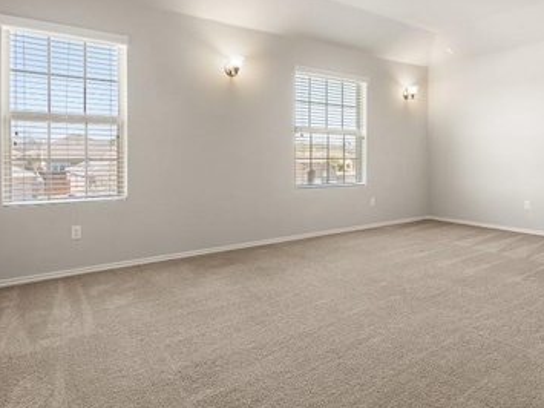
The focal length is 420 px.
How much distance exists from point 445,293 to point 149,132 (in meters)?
3.17

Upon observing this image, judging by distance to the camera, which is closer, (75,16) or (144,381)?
(144,381)

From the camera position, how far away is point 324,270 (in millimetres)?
4007

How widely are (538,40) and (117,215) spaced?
5.54 meters

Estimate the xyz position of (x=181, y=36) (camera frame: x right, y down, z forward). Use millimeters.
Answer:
(-922, -1775, 4452)

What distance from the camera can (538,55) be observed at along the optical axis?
507 cm

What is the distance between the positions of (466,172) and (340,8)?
320cm

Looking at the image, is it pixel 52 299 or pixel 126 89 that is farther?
pixel 126 89

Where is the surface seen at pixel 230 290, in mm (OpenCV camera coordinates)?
(-308, 687, 3548)

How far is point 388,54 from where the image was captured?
19.8 ft

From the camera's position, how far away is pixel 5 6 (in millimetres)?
3651

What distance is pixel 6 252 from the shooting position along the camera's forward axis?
152 inches

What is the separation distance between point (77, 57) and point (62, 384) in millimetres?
2939

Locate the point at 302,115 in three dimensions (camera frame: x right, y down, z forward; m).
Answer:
(0.43, -1.18, 5.50)

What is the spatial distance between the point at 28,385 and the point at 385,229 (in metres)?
4.71

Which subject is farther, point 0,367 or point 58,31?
point 58,31

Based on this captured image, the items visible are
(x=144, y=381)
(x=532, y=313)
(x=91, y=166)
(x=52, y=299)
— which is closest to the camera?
(x=144, y=381)

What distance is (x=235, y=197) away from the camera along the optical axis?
4.98 metres

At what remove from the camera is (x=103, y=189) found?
4.30 metres

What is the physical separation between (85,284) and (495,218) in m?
5.21

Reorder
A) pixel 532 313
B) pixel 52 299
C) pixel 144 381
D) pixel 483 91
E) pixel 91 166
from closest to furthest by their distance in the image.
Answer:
pixel 144 381 → pixel 532 313 → pixel 52 299 → pixel 91 166 → pixel 483 91

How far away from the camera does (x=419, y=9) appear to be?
4722 millimetres

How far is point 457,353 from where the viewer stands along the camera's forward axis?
7.48 feet
